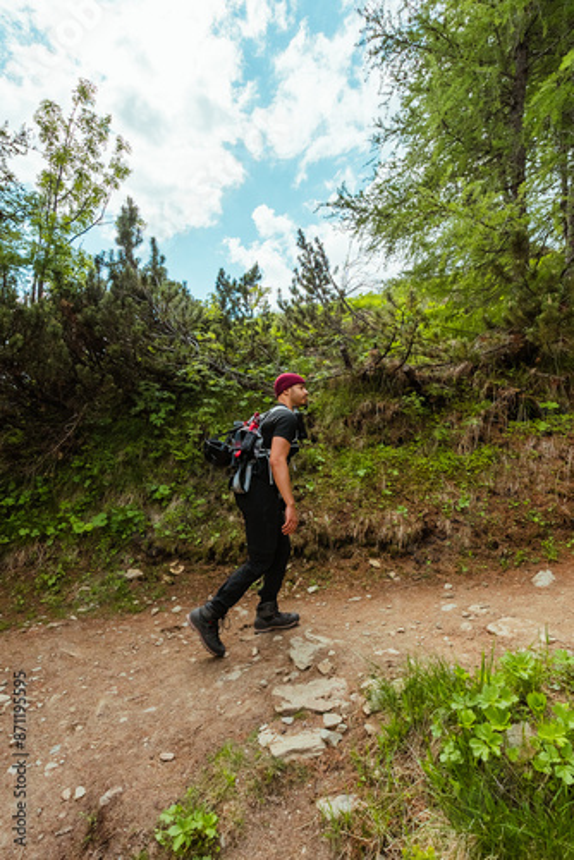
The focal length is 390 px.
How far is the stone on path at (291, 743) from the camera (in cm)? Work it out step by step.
Edge pixels: (258, 744), (325, 744)
Actual span ≈ 38.8 cm
Span in pixels = 325 - 258 = 67 px
Depth = focal length · actual span / span in pixels = 390 · 38.8 / 67 = 225.9 cm
